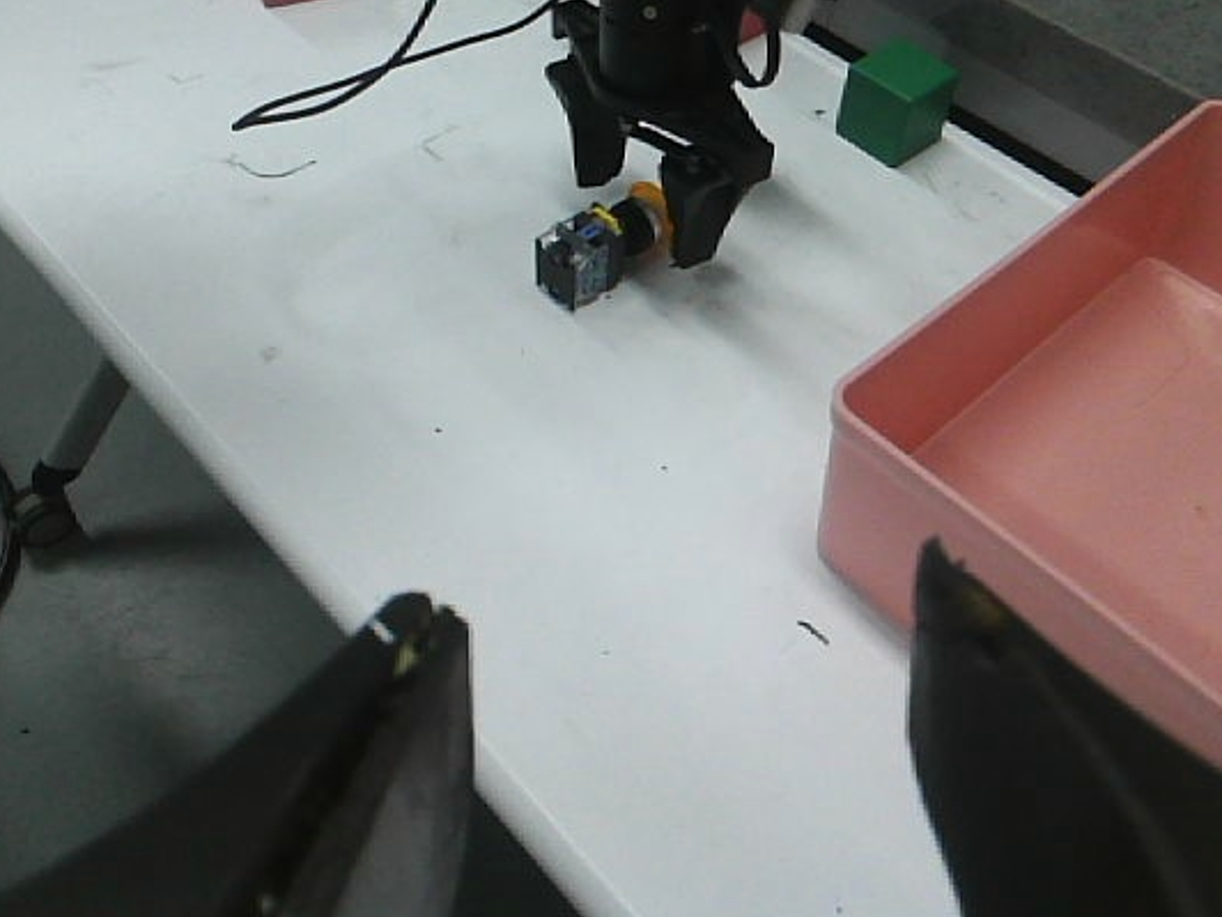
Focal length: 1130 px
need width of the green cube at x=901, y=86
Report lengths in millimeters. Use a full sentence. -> The green cube at x=901, y=86 measures 63 millimeters across.
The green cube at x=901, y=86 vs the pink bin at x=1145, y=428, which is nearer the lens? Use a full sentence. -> Between the green cube at x=901, y=86 and the pink bin at x=1145, y=428, the one closer to the camera is the pink bin.
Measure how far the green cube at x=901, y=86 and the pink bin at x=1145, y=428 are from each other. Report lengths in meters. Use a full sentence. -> In the real scene, the green cube at x=901, y=86 and the pink bin at x=1145, y=428 are separated by 0.238 meters, point to point.
